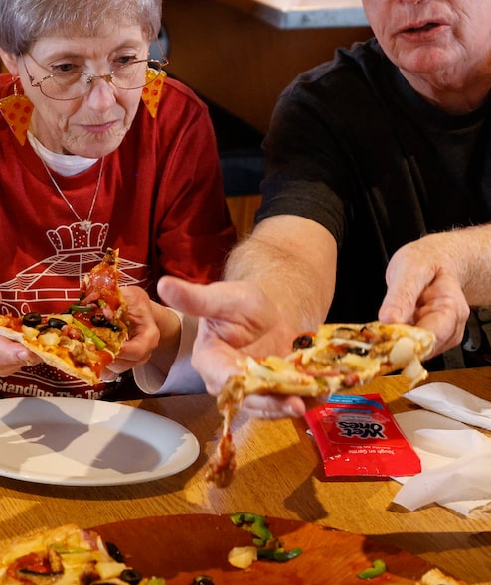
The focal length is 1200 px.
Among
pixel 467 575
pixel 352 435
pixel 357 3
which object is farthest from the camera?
pixel 357 3

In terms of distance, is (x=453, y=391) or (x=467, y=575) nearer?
(x=467, y=575)

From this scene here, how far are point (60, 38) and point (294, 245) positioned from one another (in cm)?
50

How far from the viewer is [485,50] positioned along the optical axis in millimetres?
2114

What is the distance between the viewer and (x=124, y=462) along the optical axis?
61.7 inches

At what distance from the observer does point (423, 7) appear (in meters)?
2.04

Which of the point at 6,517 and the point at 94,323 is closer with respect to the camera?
the point at 6,517

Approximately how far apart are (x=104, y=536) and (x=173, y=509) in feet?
0.40

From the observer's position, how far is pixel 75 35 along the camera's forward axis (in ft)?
6.08

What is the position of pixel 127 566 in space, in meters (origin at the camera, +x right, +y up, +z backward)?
(-0.13, -0.30, -1.30)

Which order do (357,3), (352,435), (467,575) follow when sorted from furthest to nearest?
(357,3), (352,435), (467,575)

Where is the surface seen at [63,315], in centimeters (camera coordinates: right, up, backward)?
(-27, -3, -178)

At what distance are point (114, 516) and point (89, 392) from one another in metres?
0.64

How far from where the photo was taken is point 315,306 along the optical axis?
1.85 meters

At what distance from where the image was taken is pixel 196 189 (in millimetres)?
2137

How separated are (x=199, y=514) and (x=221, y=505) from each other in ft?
0.19

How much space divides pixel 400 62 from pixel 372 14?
96 millimetres

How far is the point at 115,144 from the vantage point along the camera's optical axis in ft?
6.47

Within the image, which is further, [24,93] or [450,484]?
[24,93]

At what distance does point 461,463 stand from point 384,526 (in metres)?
0.15

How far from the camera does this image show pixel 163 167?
6.95ft

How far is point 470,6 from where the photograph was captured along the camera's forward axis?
207 cm

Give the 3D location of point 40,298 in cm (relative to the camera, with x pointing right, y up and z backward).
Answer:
(-34, -1, -200)
